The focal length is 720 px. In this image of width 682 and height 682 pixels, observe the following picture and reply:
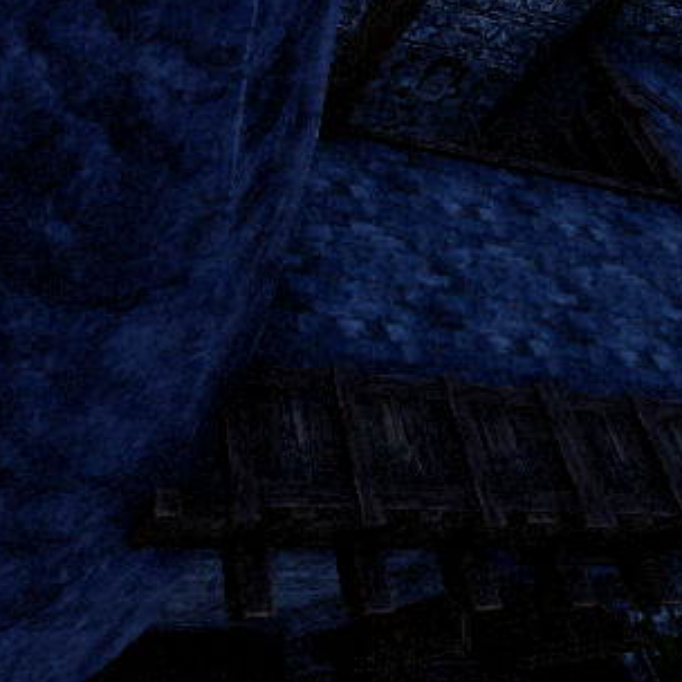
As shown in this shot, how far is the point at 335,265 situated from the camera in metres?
6.27

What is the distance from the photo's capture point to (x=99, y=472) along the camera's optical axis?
167 inches

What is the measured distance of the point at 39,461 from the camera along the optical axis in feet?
12.4

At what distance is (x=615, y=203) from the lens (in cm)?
894

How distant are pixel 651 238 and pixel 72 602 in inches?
283

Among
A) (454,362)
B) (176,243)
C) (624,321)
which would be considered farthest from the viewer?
(624,321)

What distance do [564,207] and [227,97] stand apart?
617 cm

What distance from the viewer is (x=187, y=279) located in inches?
142

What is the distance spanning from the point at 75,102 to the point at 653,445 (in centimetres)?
601

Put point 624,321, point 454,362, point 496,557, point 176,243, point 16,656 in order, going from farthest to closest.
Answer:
point 624,321, point 496,557, point 454,362, point 16,656, point 176,243

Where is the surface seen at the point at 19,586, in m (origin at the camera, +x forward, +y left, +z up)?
(4.47, 2.03, -1.52)

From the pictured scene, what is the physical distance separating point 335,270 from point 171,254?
2.95 m

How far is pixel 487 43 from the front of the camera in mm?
10949

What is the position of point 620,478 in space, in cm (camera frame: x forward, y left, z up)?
(672, -217, -104)

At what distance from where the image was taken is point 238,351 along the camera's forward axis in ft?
15.7

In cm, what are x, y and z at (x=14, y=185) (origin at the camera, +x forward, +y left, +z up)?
(253, 125, 59)

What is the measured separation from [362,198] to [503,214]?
67.8 inches

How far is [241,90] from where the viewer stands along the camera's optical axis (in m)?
2.97

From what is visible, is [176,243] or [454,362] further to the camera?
[454,362]

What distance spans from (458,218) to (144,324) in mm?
4503

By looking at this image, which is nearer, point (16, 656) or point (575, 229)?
point (16, 656)

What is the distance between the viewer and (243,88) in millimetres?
2974
